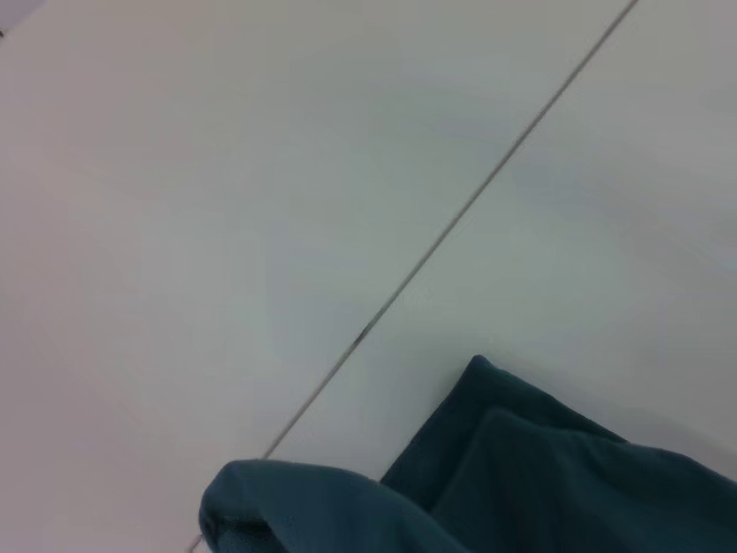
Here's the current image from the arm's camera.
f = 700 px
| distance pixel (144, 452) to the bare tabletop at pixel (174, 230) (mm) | 170 |
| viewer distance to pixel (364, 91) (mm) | 543 |
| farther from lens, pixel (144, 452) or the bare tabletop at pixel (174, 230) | bare tabletop at pixel (174, 230) |
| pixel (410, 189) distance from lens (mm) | 476 |
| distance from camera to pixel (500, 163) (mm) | 467 |
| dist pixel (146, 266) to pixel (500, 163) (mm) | 259 |
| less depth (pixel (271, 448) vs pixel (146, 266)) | pixel (271, 448) |
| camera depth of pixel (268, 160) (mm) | 531 |
